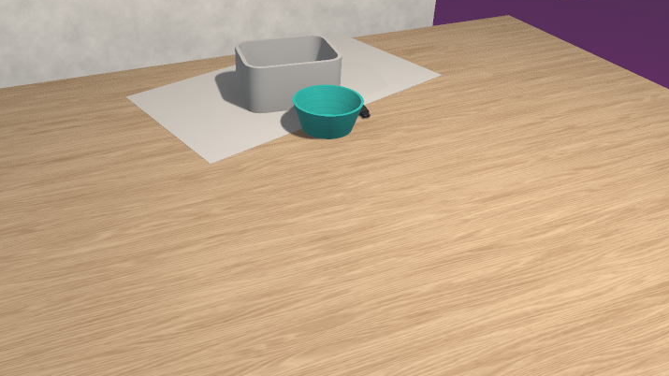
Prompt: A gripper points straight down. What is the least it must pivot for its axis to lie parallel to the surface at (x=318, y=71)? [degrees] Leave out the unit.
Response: 0

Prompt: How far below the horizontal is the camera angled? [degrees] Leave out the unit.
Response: 34

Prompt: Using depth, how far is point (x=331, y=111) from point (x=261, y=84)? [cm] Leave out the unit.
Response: 12.3

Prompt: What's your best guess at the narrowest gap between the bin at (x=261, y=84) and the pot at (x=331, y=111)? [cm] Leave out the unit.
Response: 1.4

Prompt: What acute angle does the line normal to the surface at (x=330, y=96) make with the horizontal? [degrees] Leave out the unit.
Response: 18

